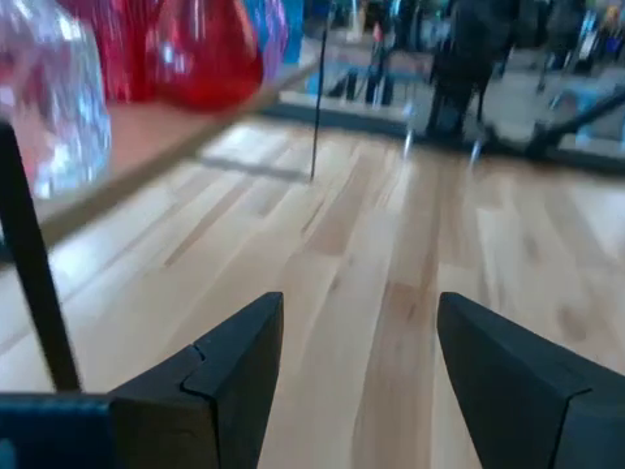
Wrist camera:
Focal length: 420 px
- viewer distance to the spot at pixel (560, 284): 37.7 centimetres
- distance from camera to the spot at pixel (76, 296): 31.9 centimetres
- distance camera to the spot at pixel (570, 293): 36.6 centimetres
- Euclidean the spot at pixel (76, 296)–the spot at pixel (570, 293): 41.0 centimetres
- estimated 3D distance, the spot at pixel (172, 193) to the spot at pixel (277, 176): 13.1 centimetres
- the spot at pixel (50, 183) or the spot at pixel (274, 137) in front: the spot at pixel (50, 183)
